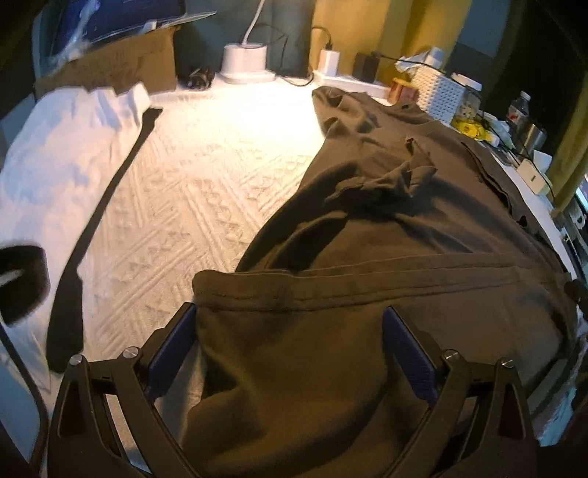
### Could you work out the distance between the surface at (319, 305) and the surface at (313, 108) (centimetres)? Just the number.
28.5

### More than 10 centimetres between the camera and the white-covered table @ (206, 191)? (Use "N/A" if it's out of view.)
Yep.

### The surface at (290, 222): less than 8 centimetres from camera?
Nope.

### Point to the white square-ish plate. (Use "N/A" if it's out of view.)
N/A

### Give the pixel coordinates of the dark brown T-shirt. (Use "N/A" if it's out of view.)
(386, 235)

